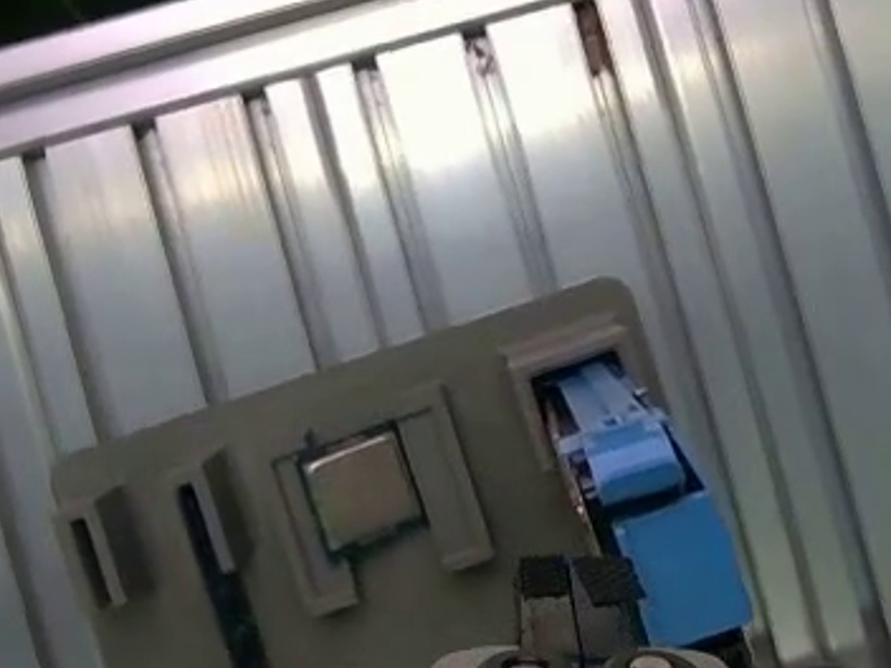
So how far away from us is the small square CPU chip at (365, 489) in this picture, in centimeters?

About 33.1 centimeters.

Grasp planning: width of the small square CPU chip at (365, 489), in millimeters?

About 32 millimeters.

